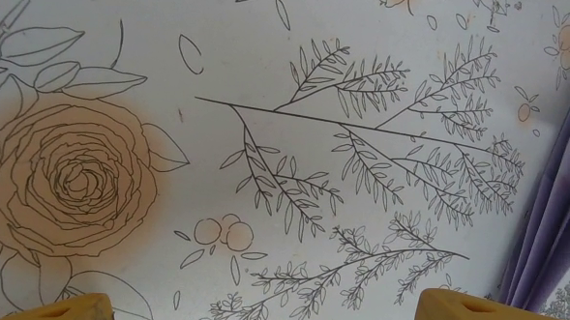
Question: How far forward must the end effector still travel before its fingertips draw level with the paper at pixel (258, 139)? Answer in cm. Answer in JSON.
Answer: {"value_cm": 3.8}

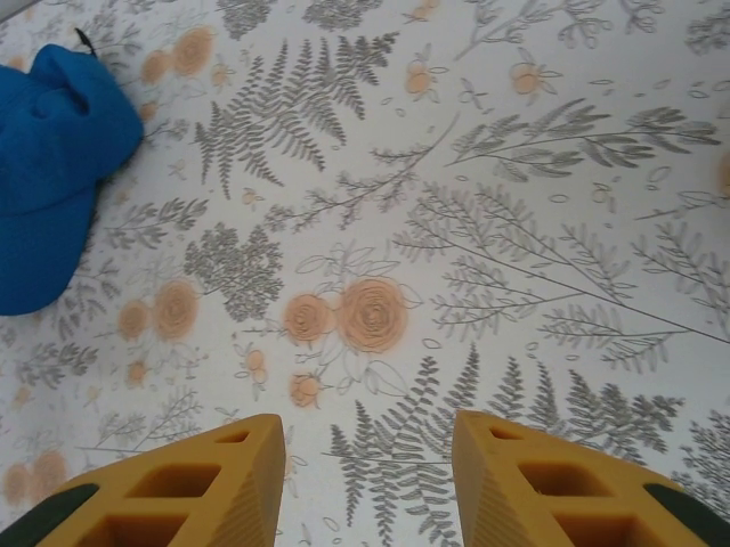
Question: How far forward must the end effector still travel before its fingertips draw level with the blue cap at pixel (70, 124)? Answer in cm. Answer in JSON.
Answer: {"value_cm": 25.0}

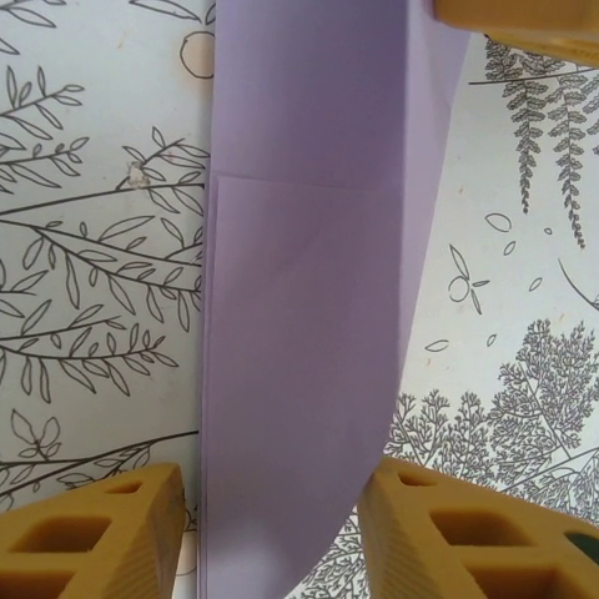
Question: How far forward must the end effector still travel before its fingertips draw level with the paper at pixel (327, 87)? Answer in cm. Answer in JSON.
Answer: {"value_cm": 3.0}

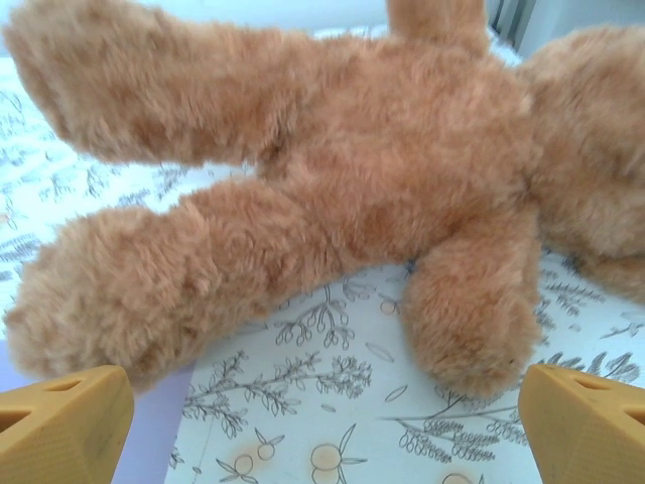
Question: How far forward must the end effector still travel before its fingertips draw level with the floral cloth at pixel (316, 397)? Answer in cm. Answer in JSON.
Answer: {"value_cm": 4.8}

